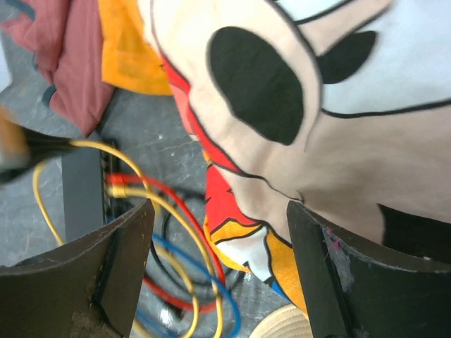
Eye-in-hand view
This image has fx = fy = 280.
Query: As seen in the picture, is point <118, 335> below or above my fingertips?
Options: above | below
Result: below
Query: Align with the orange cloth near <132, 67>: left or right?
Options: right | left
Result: left
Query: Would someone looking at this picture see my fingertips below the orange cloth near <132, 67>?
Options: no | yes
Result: yes
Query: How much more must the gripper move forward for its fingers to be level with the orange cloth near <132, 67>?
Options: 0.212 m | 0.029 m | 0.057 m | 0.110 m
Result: 0.212 m
